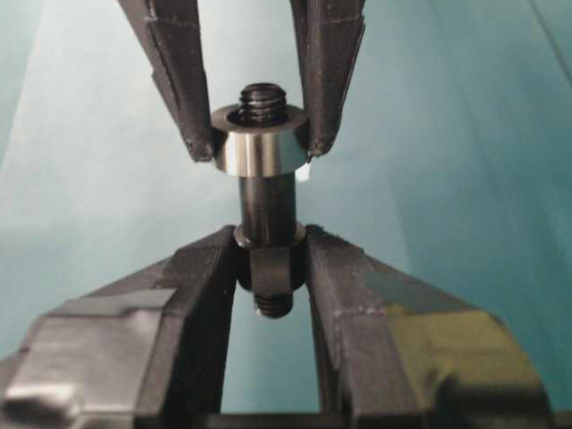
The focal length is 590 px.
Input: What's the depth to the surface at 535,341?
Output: ~227 mm.
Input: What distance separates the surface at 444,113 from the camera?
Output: ~289 mm.
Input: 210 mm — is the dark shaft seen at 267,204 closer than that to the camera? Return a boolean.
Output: True
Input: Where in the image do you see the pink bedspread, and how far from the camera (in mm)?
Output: I can't spot any pink bedspread.
